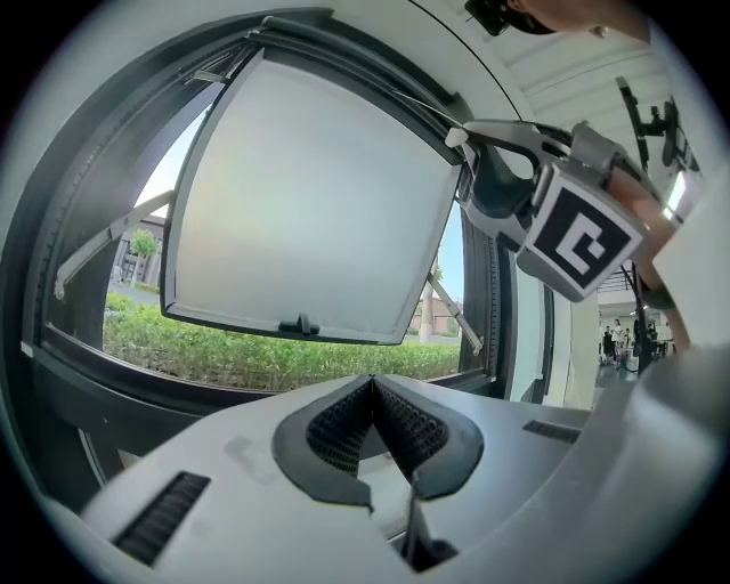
Query: For the log: distance between the spot at x=216, y=339 and the green hedge near x=229, y=357?
(1) 26.9 cm (2) 14.0 cm (3) 7.3 cm
Result: (2)
Query: Now determine: the green hedge near x=229, y=357 or the spot at x=308, y=325, which is farther from the camera?
(1) the green hedge near x=229, y=357 (2) the spot at x=308, y=325
Result: (1)
Query: Give the depth of the spot at x=379, y=203 relative to the camera.
(1) 34.4 cm (2) 23.2 cm (3) 75.2 cm (4) 50.9 cm
Result: (4)
Query: Which is nearer in depth, the spot at x=372, y=241 or the spot at x=216, y=339?
(1) the spot at x=372, y=241 (2) the spot at x=216, y=339
Result: (1)
Query: What distance separates the spot at x=374, y=145 from the camera?
(1) 95.3 cm (2) 45.0 cm
Result: (2)
